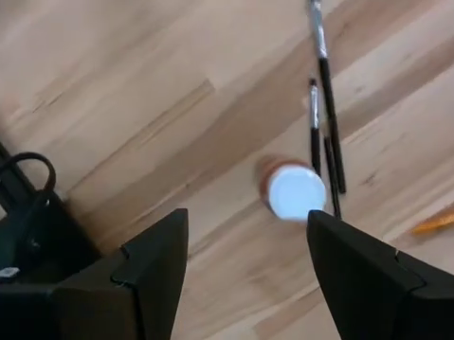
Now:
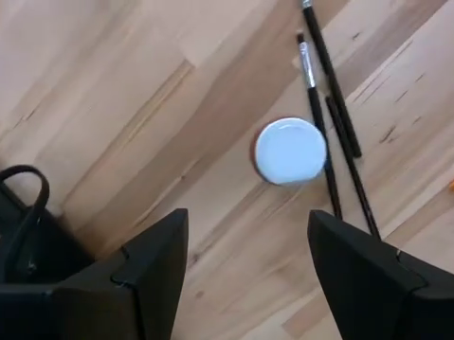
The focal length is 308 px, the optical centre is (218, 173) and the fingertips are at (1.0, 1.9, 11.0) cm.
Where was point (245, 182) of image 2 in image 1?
[242, 197]
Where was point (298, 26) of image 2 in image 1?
[311, 71]
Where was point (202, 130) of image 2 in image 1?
[212, 145]
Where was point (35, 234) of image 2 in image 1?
[41, 216]
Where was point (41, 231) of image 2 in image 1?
[47, 214]
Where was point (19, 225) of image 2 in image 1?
[27, 211]
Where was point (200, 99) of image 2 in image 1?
[215, 118]
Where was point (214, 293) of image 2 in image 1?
[198, 291]
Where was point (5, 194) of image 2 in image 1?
[16, 175]
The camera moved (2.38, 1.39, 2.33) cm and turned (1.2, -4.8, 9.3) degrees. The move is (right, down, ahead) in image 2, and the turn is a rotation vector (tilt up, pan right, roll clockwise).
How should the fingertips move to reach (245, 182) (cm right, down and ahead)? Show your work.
In image 1: (242, 197)
Lens distortion: small
With the camera's turn undone = (242, 197) rotated by (-1.2, 4.8, -9.3) degrees = (272, 197)
Disparity in x = 272 − 245 = 27 px
Pixels from centre = 272 − 218 = 54 px
Depth = (focal length × move right − pixels from centre × move ahead) / disparity = (308 × 2.38 − 54 × 2.33) / 27 = (733.04 − 125.82) / 27 = 607.22 / 27 = 22.5 cm
Right of the camera = (x − centre x) × depth / focal length = (245 − 218) × 22.5 / 308 = 2.0 cm
Down from the camera = (y − centre y) × depth / focal length = (182 − 173) × 22.5 / 308 = 0.7 cm
From the fingertips = (right, down, depth) − fingertips = (2.0, 0.7, 22.5) − (1.0, 1.9, 11.0) = (1.0, -1.2, 11.5) cm
Between the fingers? no
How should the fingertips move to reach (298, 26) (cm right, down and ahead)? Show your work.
In image 1: (311, 71)
Lens distortion: small
With the camera's turn undone = (311, 71) rotated by (-1.2, 4.8, -9.3) degrees = (321, 59)
Disparity in y = 59 − 26 = 33 px
Pixels from centre = 59 − 173 = -114 px
Depth = (focal length × move down − pixels from centre × move ahead) / disparity = (308 × 1.39 − (-114) × 2.33) / 33 = (428.12 − (-265.62)) / 33 = 693.74 / 33 = 21.0 cm
Right of the camera ≈ 5.5 cm
Down from the camera ≈ -10.2 cm
From the fingertips = (right, down, depth) − fingertips = (5.5, -10.2, 21.0) − (1.0, 1.9, 11.0) = (4.5, -12.1, 10.0) cm
Between the fingers? no
